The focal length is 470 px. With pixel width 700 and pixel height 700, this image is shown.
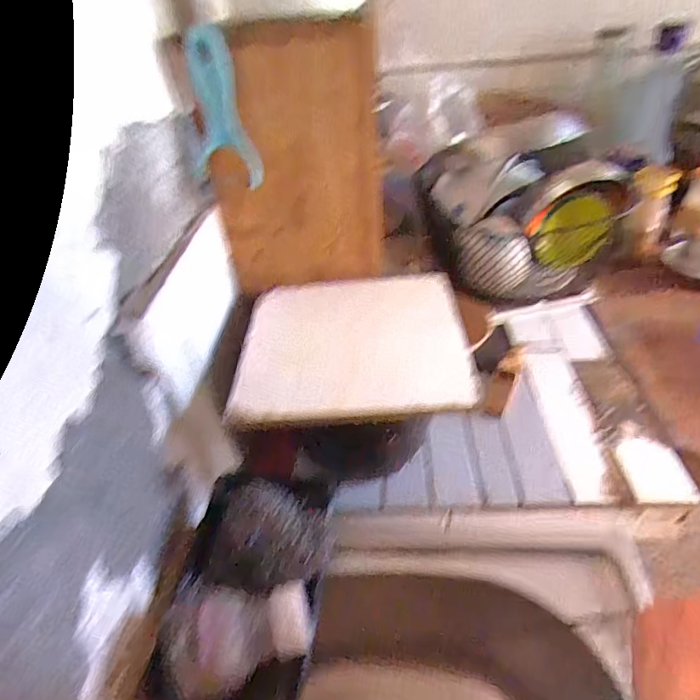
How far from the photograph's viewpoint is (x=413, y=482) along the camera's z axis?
497 millimetres

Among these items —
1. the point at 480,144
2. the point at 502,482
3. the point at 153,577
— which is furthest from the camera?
the point at 480,144

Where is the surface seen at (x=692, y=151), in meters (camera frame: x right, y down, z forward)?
(0.556, -0.322, 0.769)

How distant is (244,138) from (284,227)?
95 mm

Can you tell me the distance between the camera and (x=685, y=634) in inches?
7.65

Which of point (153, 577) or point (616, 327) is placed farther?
point (616, 327)

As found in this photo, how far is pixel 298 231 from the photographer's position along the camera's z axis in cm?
49.2

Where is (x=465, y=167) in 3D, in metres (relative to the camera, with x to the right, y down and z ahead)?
(0.158, -0.250, 0.650)

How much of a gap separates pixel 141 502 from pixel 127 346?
0.396ft

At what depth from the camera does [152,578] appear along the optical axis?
362 mm

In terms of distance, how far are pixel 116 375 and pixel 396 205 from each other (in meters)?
0.625

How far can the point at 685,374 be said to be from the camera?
1.874 ft

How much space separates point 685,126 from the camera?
0.832m

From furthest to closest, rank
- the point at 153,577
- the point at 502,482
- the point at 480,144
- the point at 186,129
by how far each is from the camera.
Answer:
the point at 480,144, the point at 502,482, the point at 186,129, the point at 153,577

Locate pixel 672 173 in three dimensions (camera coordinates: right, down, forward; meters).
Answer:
(0.495, -0.271, 0.728)

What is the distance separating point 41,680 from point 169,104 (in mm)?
425

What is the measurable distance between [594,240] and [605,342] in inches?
5.34

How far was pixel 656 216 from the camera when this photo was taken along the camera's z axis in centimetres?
75.7

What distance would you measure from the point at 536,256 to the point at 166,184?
17.70 inches

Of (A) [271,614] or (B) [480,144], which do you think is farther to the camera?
(B) [480,144]

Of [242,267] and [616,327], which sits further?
[616,327]

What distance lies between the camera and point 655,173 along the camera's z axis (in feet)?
2.482

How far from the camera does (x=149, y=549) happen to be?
36.2 cm
